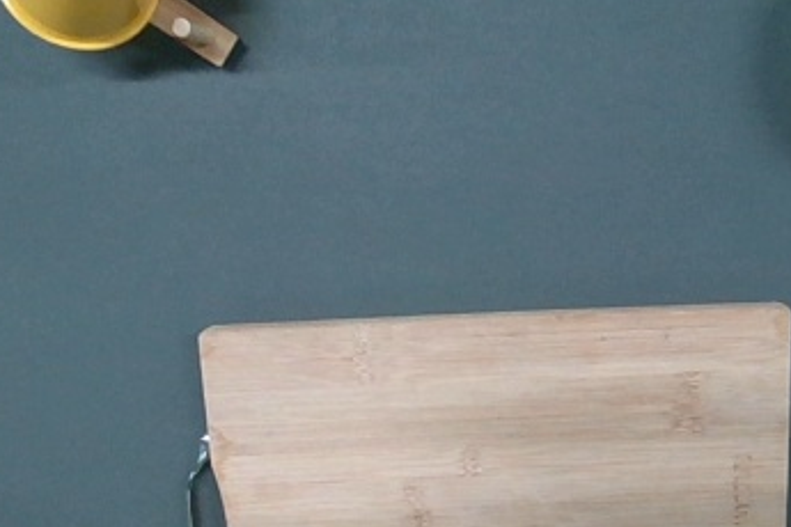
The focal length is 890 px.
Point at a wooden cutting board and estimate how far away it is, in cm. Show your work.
Position in the image: (599, 447)
Edge pixels: (223, 500), (785, 500)
Size in the image = 785 - 223 = 562 px
Actual size ≈ 32.5 cm
Depth = focal length × actual size / size in the image = 890 × 32.5 / 562 = 51.5 cm
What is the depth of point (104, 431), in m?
0.525
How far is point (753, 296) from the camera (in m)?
0.501
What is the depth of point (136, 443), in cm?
52.6
